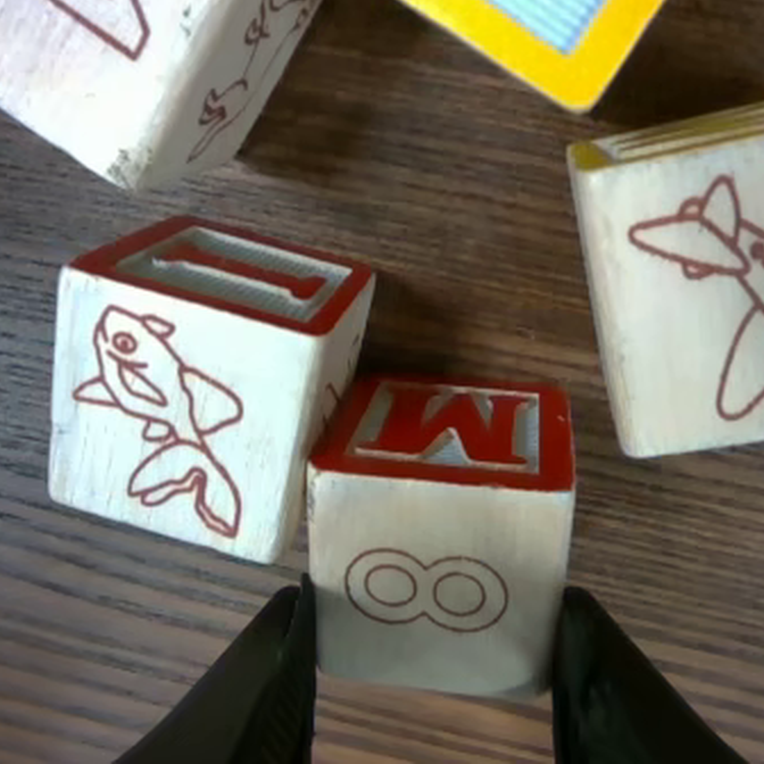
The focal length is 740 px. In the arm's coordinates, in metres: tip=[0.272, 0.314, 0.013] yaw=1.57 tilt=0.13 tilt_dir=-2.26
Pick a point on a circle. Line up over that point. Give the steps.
Circle: at (467, 592)
Spot straight below the gripper: (434, 623)
Error right in the image ≈ 0.004 m
Error up in the image ≈ 0.011 m
Image right, in the arm's axes = (cos(yaw), sin(yaw)) = (cos(1.57), sin(1.57)) = (0.001, 1.000)
Image up, in the arm's axes = (-sin(yaw), cos(yaw)) = (-1.000, 0.001)
Move = error right × image right + error up × image up = 0.004 × (0.001, 1.000) + 0.011 × (-1.000, 0.001) = (-0.011, 0.004) m
Goal = tip + move = (0.272, 0.314) + (-0.011, 0.004) = (0.261, 0.318) m
Distance to move = √((-0.011)² + 0.004²) = 0.012 m
Lined up to begin with (within 0.02 m)? 0.012 < 0.02, so yes
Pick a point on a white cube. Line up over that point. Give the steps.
White cube: at (212, 317)
Spot straight below the gripper: (434, 623)
Error right in the image ≈ -0.022 m
Error up in the image ≈ 0.042 m
Image right, in the arm's axes = (cos(yaw), sin(yaw)) = (cos(1.57), sin(1.57)) = (0.001, 1.000)
Image up, in the arm's axes = (-sin(yaw), cos(yaw)) = (-1.000, 0.001)
Move = error right × image right + error up × image up = -0.022 × (0.001, 1.000) + 0.042 × (-1.000, 0.001) = (-0.042, -0.022) m
Goal = tip + move = (0.272, 0.314) + (-0.042, -0.022) = (0.230, 0.292) m
Distance to move = √((-0.042)² + (-0.022)²) = 0.047 m
Lined up to begin with (within 0.02 m)? 0.047 ≥ 0.02, so no
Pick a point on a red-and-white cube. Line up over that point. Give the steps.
Red-and-white cube: at (439, 471)
Spot straight below the gripper: (434, 623)
Error right in the image ≈ 0.001 m
Error up in the image ≈ 0.025 m
Image right, in the arm's axes = (cos(yaw), sin(yaw)) = (cos(1.57), sin(1.57)) = (0.001, 1.000)
Image up, in the arm's axes = (-sin(yaw), cos(yaw)) = (-1.000, 0.001)
Move = error right × image right + error up × image up = 0.001 × (0.001, 1.000) + 0.025 × (-1.000, 0.001) = (-0.025, 0.001) m
Goal = tip + move = (0.272, 0.314) + (-0.025, 0.001) = (0.247, 0.315) m
Distance to move = √((-0.025)² + 0.001²) = 0.025 m
Lined up to begin with (within 0.02 m)? 0.025 ≥ 0.02, so no
